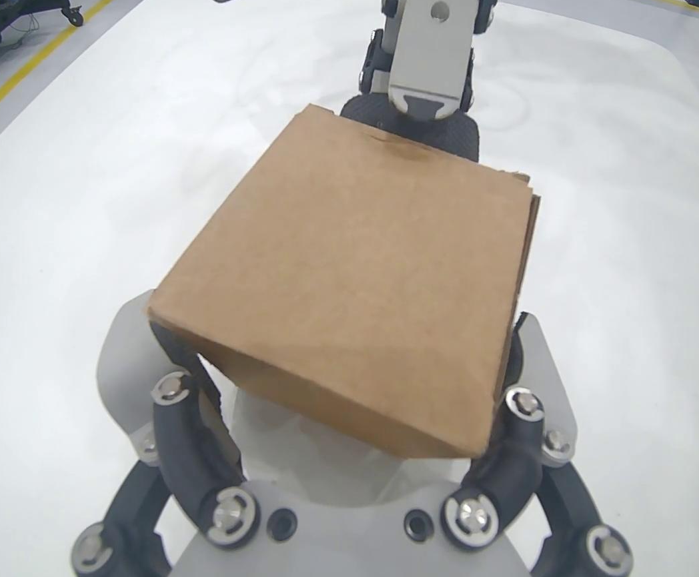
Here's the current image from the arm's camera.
> Could you estimate how far the point at 522,410 is from the camera (centimeters)?
About 7.8 centimetres
> Need depth of the point at 550,119 from the camera. Measure in centimeters.
About 24.9 centimetres
> How far is the point at 47,191 beyond the point at 223,227 as seen from the camera (centimeters)?
About 10.6 centimetres
